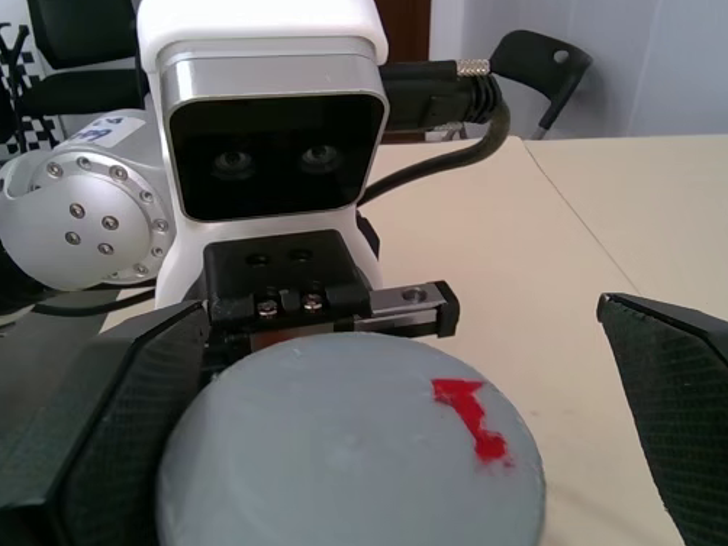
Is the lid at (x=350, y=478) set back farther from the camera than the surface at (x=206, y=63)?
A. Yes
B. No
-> B
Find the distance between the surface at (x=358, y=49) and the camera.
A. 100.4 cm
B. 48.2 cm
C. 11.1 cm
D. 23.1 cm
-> C
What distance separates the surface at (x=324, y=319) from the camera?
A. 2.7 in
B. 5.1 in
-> B
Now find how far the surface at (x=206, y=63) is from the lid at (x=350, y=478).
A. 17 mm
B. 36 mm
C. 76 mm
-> C
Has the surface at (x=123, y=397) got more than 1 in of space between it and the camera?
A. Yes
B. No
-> A
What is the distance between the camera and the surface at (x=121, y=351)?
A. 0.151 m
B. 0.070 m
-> B
